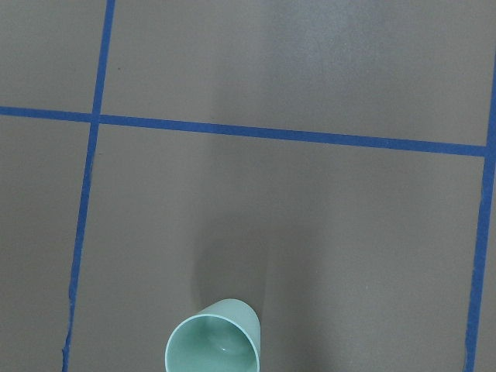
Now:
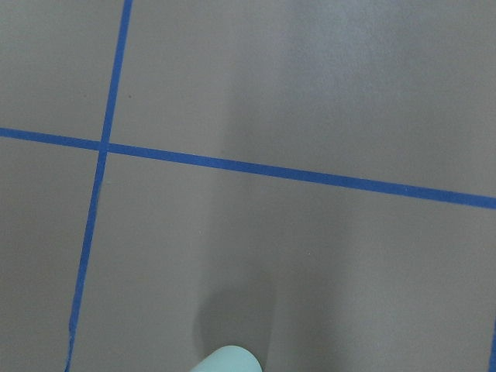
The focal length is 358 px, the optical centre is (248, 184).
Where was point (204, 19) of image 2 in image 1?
out of view
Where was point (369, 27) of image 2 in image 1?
out of view
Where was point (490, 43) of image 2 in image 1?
out of view
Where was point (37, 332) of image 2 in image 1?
[4, 289]
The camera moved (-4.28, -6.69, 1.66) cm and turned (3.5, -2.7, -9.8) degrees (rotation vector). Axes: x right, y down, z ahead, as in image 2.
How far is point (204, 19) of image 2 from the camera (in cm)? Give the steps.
Match in image 1: out of view, so can't triangulate
Depth ≈ 40.3 cm
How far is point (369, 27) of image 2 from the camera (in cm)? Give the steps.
Match in image 1: out of view, so can't triangulate
Depth ≈ 36.6 cm
